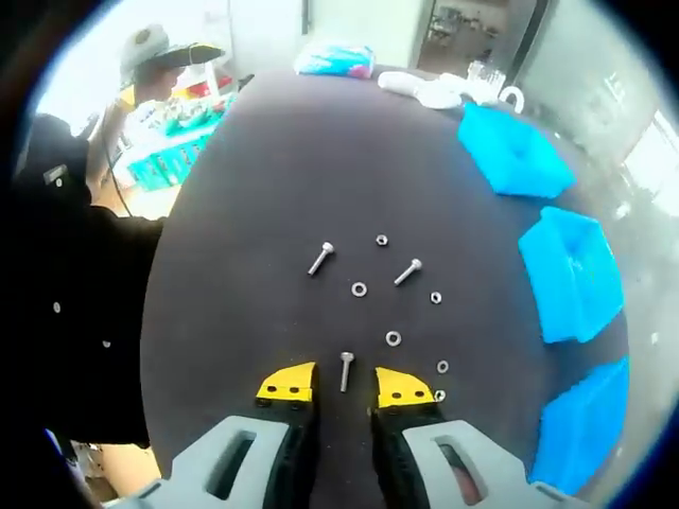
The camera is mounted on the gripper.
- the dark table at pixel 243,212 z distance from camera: 16.8 centimeters
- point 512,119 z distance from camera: 21.4 centimeters
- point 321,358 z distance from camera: 12.9 centimeters
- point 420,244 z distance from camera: 16.8 centimeters
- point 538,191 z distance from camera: 20.3 centimeters
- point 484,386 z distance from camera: 12.5 centimeters
